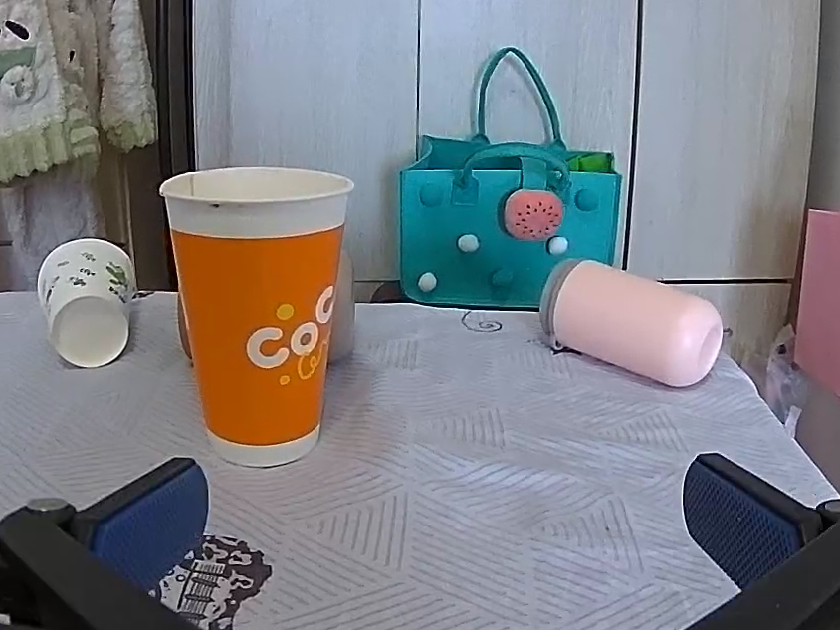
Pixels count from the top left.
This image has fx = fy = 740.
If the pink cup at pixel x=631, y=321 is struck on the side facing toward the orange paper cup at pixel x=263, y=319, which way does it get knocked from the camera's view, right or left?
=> right
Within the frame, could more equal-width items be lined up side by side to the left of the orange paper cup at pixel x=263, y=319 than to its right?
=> no
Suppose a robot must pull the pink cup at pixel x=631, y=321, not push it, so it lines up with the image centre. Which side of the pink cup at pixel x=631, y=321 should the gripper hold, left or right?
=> left
